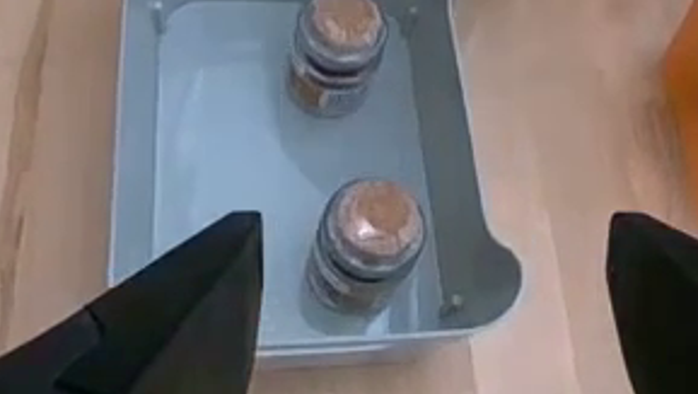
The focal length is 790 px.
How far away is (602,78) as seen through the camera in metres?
0.406

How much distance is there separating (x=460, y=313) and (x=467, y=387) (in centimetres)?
4.3

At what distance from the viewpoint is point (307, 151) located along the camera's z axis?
14.25 inches

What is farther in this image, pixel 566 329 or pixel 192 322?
pixel 566 329

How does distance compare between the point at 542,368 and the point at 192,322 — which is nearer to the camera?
the point at 192,322

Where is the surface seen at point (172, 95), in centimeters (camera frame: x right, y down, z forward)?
(-8.2, -4.8, 36.1)

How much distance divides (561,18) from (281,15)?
0.154 meters

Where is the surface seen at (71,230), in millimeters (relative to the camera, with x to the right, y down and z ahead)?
(-116, 13, 332)

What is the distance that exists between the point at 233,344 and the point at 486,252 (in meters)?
0.215

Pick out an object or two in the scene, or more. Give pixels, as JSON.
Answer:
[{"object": "grey bin", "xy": [146, 105]}]

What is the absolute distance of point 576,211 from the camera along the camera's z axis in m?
0.374

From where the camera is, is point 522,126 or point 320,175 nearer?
point 320,175

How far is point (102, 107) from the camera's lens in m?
0.355

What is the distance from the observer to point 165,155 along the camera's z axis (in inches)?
13.75

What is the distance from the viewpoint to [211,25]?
1.236 ft

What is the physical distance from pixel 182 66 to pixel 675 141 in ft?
0.823

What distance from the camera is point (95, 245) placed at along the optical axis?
0.331 metres

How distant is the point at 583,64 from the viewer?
1.337 ft
